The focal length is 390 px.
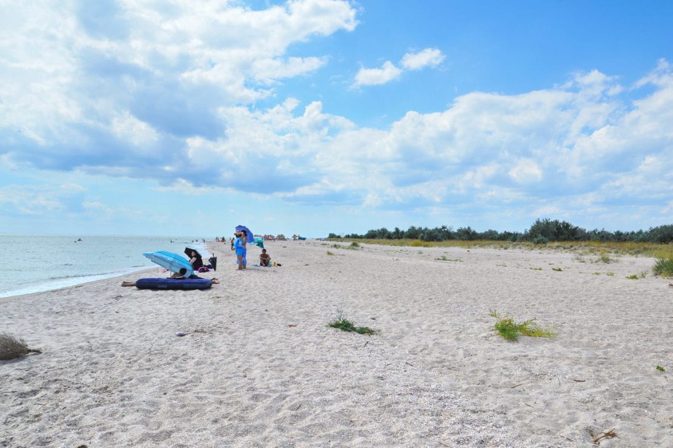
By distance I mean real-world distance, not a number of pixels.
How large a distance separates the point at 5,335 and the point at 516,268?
59.8 ft

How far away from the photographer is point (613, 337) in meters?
6.25

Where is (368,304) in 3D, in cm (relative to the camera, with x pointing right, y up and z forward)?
(78, -197, 963)

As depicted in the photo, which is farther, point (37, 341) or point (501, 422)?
point (37, 341)

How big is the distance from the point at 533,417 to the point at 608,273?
556 inches

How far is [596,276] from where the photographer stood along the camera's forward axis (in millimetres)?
14008

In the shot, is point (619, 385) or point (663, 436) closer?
point (663, 436)

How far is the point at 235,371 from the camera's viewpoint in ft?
16.0

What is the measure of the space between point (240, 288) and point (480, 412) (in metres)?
9.42

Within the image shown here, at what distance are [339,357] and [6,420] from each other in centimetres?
360

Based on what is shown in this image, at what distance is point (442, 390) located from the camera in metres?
4.29

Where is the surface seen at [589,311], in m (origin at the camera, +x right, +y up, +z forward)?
(5.32, -1.84, 8.26)

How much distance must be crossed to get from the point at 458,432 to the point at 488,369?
6.20 feet

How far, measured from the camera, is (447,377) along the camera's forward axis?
15.5 feet

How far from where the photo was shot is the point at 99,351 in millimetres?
5668

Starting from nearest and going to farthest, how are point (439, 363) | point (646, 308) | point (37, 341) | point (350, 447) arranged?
point (350, 447), point (439, 363), point (37, 341), point (646, 308)

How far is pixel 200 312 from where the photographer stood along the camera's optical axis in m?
8.56

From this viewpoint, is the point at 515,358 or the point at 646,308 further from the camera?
the point at 646,308

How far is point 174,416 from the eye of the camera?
369cm

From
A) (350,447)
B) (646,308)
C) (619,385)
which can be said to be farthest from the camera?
(646,308)

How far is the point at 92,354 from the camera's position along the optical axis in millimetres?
5551

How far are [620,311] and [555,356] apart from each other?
403 centimetres

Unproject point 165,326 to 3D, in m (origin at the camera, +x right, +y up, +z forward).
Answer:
(-3.17, -1.90, 7.27)
